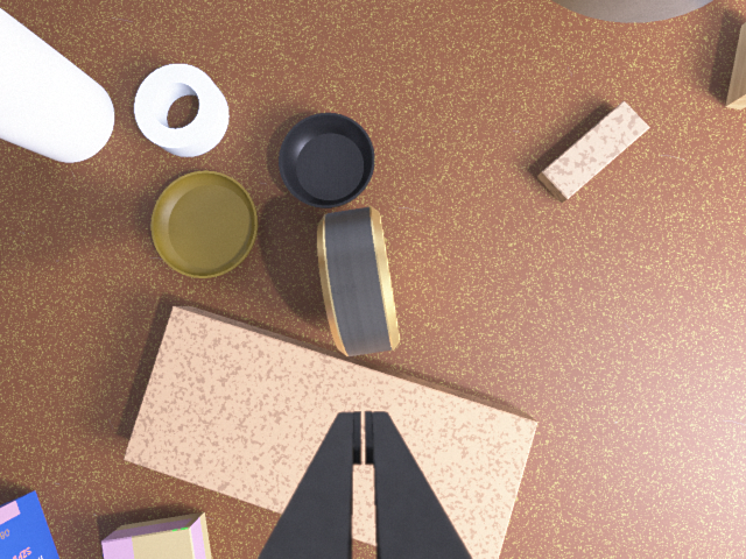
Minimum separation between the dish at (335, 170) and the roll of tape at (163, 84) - 48 mm
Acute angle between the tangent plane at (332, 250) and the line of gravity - 69°
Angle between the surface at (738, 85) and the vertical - 0°
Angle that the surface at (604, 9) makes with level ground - 87°
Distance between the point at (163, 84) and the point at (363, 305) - 214 mm
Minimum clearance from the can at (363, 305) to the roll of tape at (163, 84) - 106 mm
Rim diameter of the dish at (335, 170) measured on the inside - 60 mm
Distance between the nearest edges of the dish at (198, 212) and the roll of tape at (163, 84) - 16 mm
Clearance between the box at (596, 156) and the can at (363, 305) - 111 mm
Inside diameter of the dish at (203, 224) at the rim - 70 mm
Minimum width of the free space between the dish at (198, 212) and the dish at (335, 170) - 26 mm
